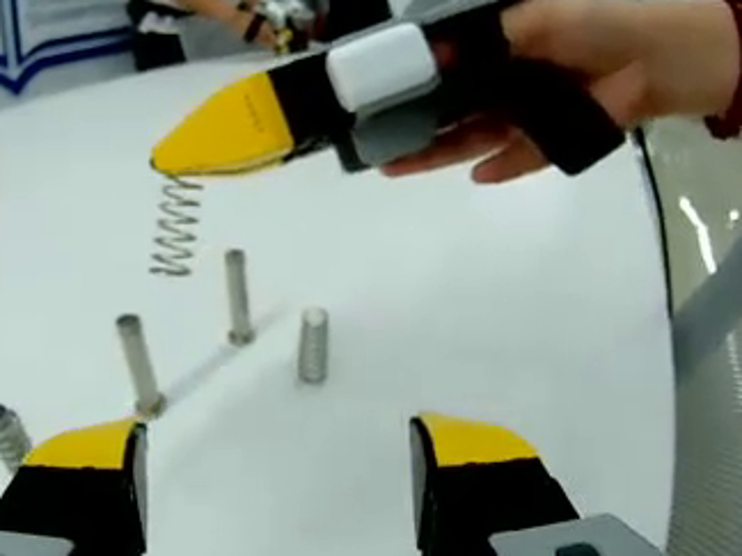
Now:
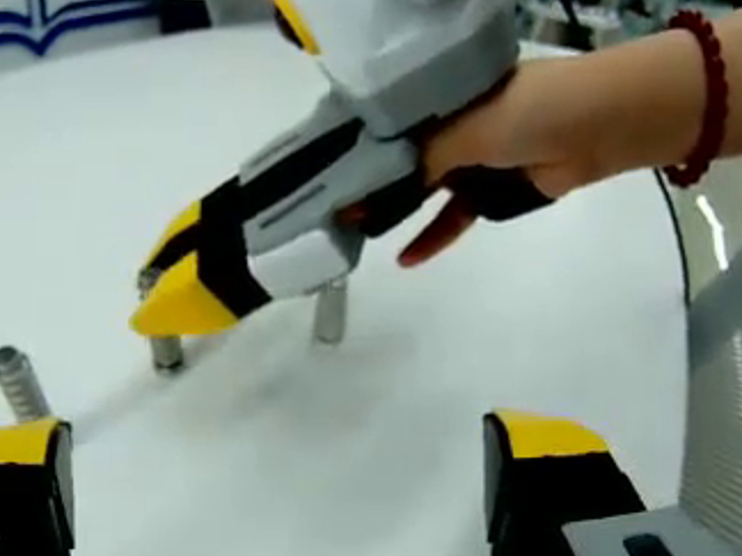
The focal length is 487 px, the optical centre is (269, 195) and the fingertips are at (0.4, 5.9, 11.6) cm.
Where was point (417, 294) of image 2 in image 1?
[401, 320]
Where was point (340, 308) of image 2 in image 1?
[322, 348]
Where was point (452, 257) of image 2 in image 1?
[437, 274]
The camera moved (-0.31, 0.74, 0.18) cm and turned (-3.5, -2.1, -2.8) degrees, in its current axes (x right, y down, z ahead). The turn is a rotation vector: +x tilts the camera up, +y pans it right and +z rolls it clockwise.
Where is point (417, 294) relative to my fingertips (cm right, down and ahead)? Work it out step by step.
Same point in image 1: (401, 320)
Lens distortion: small
With the camera's turn undone = (401, 320) rotated by (3.5, 2.1, 2.8) degrees = (413, 297)
Parallax in x = 413 - 417 = -4 px, too small to triangulate
Depth by eye ≈ 27.9 cm
Right of the camera ≈ 8.9 cm
Down from the camera ≈ 5.9 cm
From the fingertips = (right, down, depth) - fingertips = (8.9, 5.9, 27.9) - (0.4, 5.9, 11.6) = (8.5, 0.0, 16.3) cm
Between the fingers? no
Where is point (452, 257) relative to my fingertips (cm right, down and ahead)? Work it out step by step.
Same point in image 1: (437, 274)
Lens distortion: small
With the camera's turn undone = (437, 274) rotated by (3.5, 2.1, 2.8) degrees = (452, 253)
Parallax in y = 253 - 257 = -4 px, too small to triangulate
Depth by eye ≈ 31.4 cm
Right of the camera ≈ 12.5 cm
Down from the camera ≈ 4.3 cm
From the fingertips = (right, down, depth) - fingertips = (12.5, 4.3, 31.4) - (0.4, 5.9, 11.6) = (12.1, -1.6, 19.8) cm
Between the fingers? no
